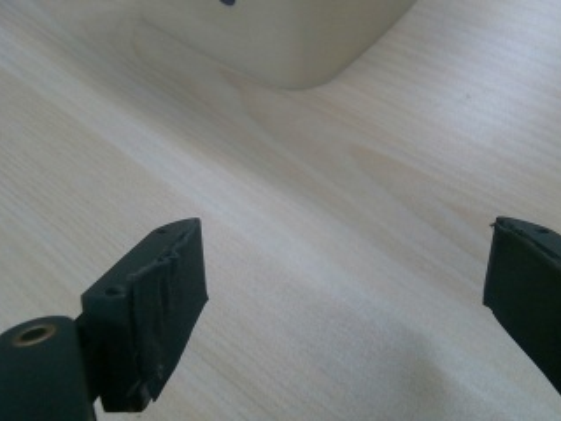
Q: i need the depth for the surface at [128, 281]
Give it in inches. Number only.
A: 2.6
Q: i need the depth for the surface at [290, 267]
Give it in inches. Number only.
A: 5.8
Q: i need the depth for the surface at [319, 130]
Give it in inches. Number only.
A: 7.1
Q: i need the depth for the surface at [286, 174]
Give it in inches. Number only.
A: 6.7
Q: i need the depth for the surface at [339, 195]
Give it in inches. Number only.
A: 6.4
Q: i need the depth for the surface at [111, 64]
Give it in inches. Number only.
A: 8.6
